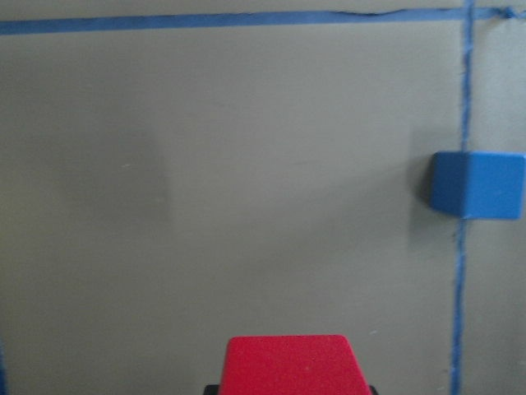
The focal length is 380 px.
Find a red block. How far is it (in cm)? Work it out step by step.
Pixel: (264, 365)
Endpoints: (224, 364), (357, 364)
Size in pixels = 357 - 224 = 133 px
Actual size ≈ 4.8 cm
Depth = focal length · actual size / size in pixels = 380 · 4.8 / 133 = 13.7 cm
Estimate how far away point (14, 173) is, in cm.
29.4
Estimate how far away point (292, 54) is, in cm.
30.6
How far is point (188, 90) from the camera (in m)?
0.30
